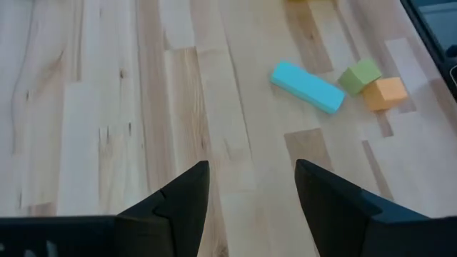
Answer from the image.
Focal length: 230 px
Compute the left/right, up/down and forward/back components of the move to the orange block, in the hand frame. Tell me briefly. Estimate: 16.8 centimeters right, 0.6 centimeters up and 16.9 centimeters forward.
